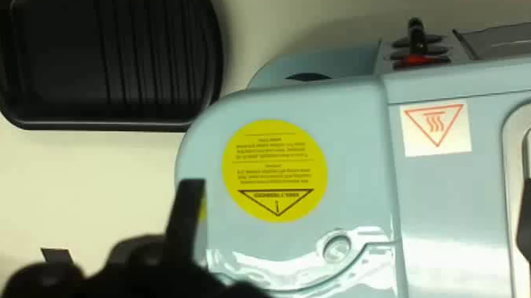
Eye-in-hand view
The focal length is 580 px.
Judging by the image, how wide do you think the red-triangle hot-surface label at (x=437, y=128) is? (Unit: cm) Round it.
4cm
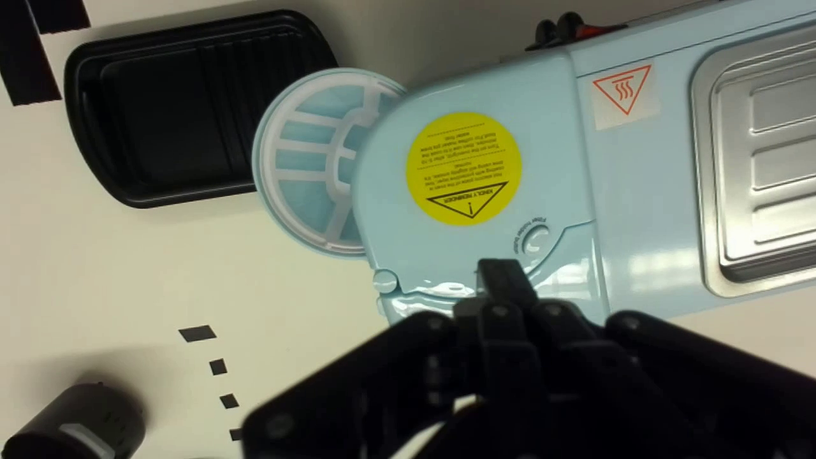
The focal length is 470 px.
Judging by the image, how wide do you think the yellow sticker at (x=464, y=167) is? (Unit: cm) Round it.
7cm
